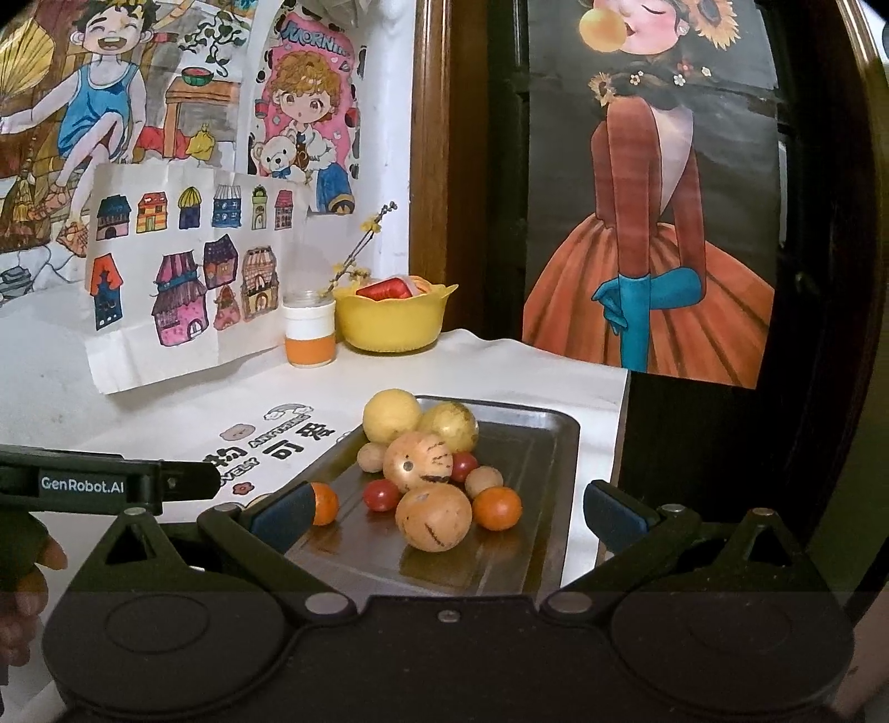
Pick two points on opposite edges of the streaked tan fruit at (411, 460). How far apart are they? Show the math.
Real size ≈ 5.1 cm
Opposite edges: (382, 468), (450, 451)
Size in the image = √((450 - 382)² + (468 - 451)²) = 70 px
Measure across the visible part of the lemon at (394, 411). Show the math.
Real size ≈ 5.4 cm
Opposite edges: (363, 429), (416, 400)
Size in the image = √((416 - 363)² + (429 - 400)²) = 60 px
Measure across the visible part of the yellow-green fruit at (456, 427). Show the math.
Real size ≈ 4.8 cm
Opposite edges: (428, 408), (477, 441)
Size in the image = √((477 - 428)² + (441 - 408)²) = 59 px
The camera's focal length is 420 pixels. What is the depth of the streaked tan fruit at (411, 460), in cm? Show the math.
Distance = focal length × real size / size in the image = 420 × 5.1 / 70 = 30.6 cm
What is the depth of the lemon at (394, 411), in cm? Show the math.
Distance = focal length × real size / size in the image = 420 × 5.4 / 60 = 37.8 cm
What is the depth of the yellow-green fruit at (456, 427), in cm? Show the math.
Distance = focal length × real size / size in the image = 420 × 4.8 / 59 = 34.2 cm
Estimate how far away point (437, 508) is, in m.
0.23
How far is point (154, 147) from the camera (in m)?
0.33
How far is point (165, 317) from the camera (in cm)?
40.5
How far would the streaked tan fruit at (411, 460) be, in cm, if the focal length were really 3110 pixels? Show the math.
Distance = focal length × real size / size in the image = 3110 × 5.1 / 70 = 226.6 cm
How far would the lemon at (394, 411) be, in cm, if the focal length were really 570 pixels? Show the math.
Distance = focal length × real size / size in the image = 570 × 5.4 / 60 = 51.3 cm
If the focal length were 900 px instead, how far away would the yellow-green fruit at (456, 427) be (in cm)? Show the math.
Distance = focal length × real size / size in the image = 900 × 4.8 / 59 = 73.2 cm
